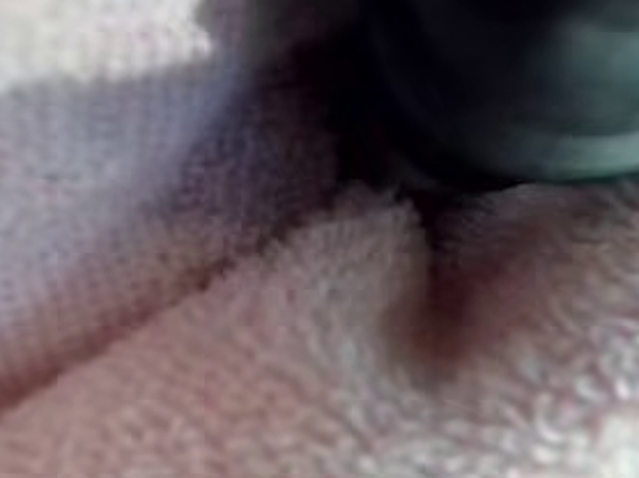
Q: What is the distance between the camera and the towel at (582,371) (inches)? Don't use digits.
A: Three inches.
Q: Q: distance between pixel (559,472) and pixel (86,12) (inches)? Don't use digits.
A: Three inches.
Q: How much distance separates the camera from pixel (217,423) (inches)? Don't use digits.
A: Three inches.
